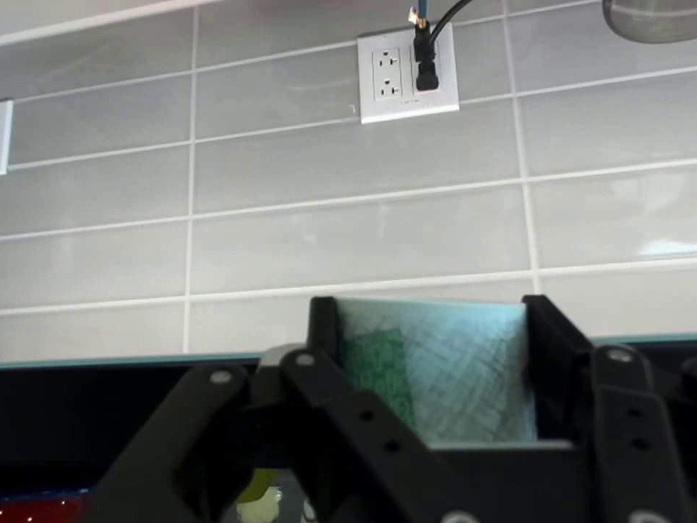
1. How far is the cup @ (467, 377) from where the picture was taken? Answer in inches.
Maybe 5.6 in.
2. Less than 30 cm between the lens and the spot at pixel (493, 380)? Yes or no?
Yes.
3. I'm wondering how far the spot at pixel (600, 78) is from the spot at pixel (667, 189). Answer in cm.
~14.6 cm
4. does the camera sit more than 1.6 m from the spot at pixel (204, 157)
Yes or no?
No.
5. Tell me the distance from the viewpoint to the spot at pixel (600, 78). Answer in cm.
Depth: 60.6 cm.
